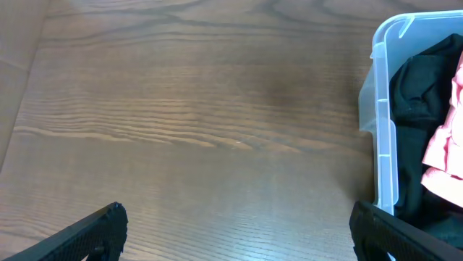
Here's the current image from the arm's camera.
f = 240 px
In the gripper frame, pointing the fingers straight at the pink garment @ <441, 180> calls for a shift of 204 mm to the right and 71 mm down.
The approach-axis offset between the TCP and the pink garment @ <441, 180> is 112 mm.
